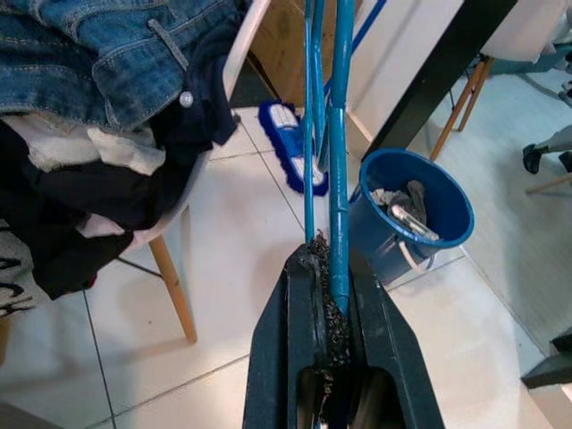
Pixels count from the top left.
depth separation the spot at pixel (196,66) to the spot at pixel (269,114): 0.913 m
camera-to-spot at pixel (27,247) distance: 0.335 m
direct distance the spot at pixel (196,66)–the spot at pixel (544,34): 1.223 m
